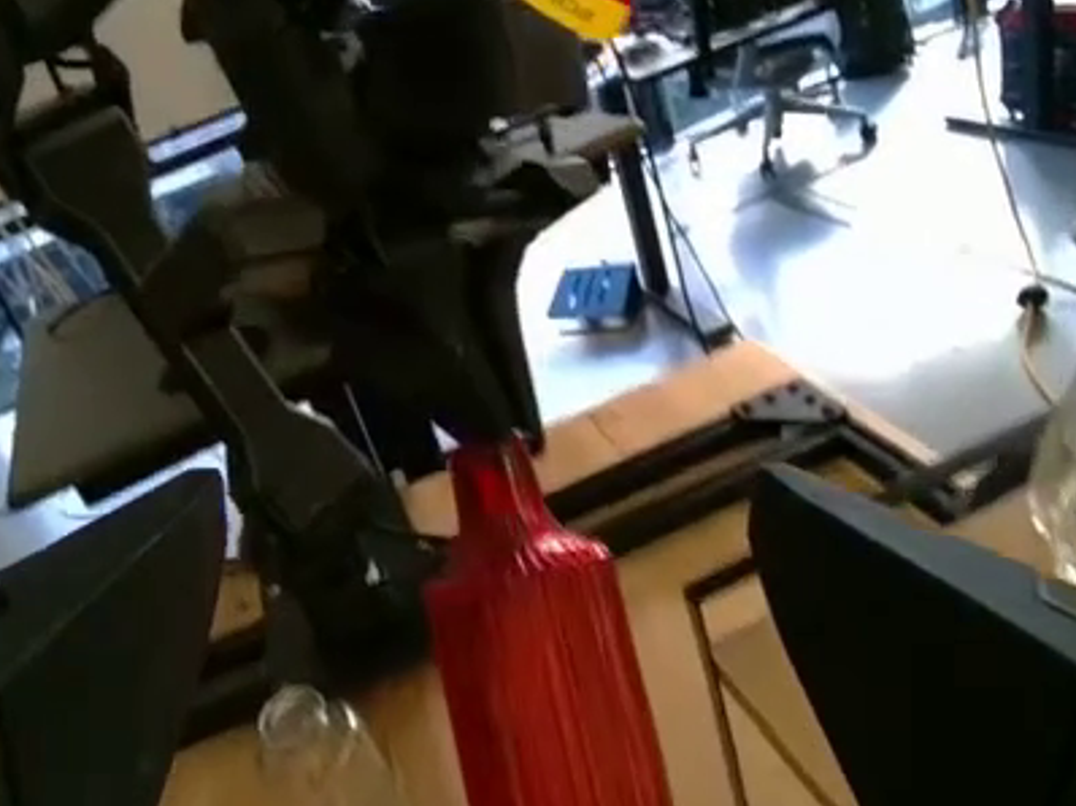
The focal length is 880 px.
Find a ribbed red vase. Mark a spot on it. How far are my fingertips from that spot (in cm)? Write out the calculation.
Where the fingertips would meet: at (494, 500), depth ≈ 10.9 cm
Ribbed red vase: at (528, 609), depth ≈ 24.9 cm
Ahead = object depth - fingertip depth = 24.9 - 10.9 = 14.0 cm
Right of the fingertips ≈ 2.3 cm
Down from the fingertips ≈ 5.5 cm
Straight-line distance = sqrt(ahead^2 + right^2 + down^2) = sqrt(14.0^2 + 2.3^2 + 5.5^2) = 15.2 cm
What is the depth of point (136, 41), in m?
2.81
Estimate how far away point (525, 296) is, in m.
2.92
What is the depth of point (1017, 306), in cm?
207.5
